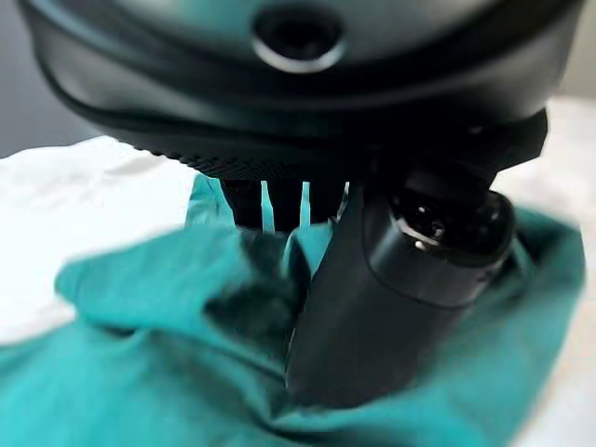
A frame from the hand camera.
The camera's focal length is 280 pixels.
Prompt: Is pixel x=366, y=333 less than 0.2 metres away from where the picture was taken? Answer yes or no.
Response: yes

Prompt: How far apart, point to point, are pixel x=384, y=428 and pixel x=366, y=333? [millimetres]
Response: 58

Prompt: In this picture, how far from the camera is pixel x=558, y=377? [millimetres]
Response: 130

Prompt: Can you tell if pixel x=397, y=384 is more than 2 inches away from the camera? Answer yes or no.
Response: yes

